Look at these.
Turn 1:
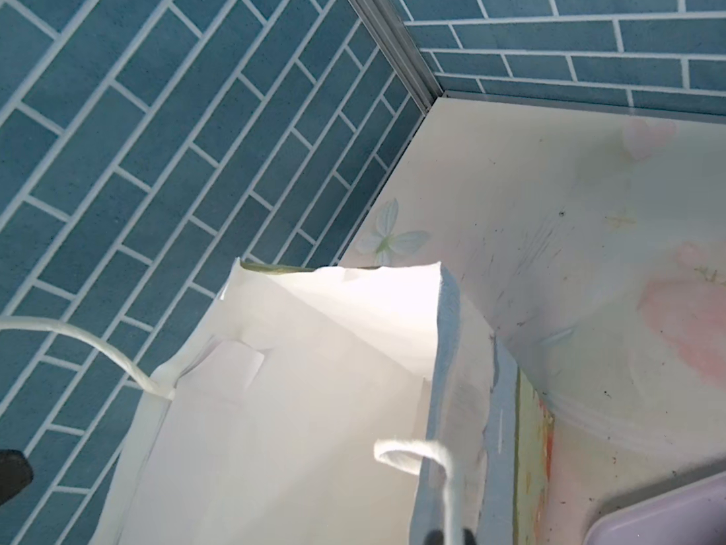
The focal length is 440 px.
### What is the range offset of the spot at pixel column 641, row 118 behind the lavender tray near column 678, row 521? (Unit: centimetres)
15.5 cm

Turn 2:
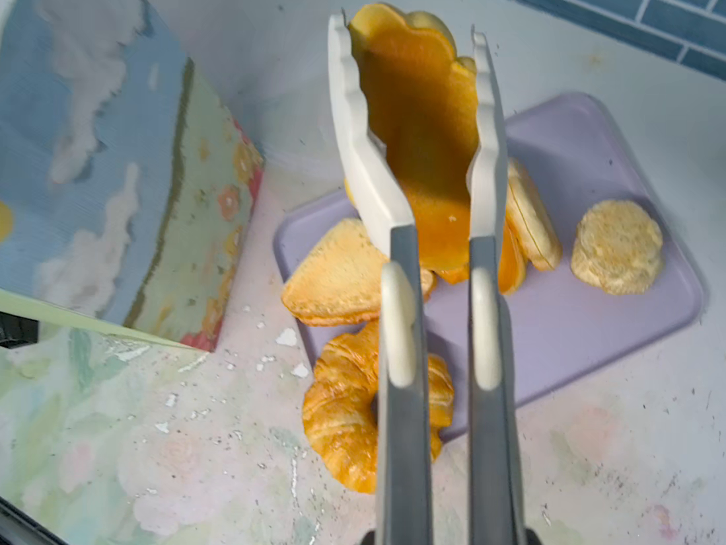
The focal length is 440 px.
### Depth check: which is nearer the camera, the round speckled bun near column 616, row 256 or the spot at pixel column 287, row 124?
the round speckled bun near column 616, row 256

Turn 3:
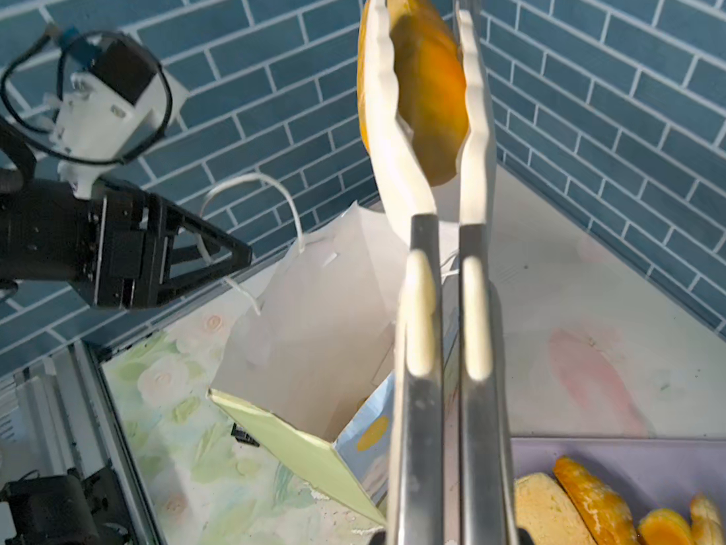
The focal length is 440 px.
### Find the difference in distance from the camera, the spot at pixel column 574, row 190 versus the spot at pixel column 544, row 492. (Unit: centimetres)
26.5 cm

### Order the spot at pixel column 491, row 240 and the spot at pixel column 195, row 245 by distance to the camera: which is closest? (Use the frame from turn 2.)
the spot at pixel column 491, row 240

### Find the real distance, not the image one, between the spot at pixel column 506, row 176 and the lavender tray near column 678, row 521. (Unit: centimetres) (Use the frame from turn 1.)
36.1 cm

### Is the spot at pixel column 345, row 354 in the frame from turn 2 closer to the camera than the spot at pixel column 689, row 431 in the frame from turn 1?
nope

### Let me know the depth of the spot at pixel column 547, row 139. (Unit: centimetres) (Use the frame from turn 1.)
49.2 cm

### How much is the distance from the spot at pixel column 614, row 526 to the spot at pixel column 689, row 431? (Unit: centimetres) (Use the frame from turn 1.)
8.7 cm

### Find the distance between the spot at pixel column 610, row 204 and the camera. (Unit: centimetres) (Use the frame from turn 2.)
39.1 cm

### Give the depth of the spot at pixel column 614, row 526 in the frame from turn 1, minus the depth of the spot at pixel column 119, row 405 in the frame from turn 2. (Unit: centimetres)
-19.8 cm

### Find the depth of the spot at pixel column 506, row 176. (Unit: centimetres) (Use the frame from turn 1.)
50.8 cm

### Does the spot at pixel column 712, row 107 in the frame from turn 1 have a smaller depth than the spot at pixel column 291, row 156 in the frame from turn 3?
yep

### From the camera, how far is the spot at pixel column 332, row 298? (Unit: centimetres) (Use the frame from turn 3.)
45.7 cm

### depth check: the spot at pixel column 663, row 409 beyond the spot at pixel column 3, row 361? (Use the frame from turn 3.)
nope

